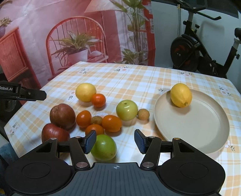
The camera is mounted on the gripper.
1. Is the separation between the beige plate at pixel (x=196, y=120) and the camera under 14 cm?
No
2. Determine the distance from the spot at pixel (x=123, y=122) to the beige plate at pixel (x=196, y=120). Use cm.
17.3 cm
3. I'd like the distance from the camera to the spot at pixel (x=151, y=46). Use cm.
90.7 cm
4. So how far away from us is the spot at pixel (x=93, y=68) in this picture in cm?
53.4 cm
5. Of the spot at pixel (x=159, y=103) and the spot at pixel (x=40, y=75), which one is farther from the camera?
The spot at pixel (x=40, y=75)
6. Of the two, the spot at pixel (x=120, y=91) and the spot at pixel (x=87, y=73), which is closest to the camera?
The spot at pixel (x=120, y=91)
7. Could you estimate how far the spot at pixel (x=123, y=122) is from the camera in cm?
25.1 cm
